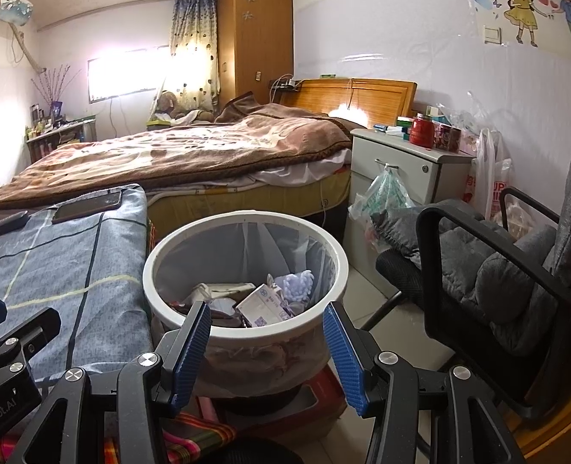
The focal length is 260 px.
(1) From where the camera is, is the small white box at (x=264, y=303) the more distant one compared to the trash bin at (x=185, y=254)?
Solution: no
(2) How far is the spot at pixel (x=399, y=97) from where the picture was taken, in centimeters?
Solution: 107.2 centimeters
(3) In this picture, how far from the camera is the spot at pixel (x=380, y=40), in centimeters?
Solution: 117.0 centimeters
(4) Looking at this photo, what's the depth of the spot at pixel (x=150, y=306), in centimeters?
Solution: 22.6 centimeters
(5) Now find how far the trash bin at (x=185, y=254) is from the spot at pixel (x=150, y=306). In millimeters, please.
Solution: 129 millimeters
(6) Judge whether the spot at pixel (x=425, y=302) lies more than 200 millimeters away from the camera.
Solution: yes
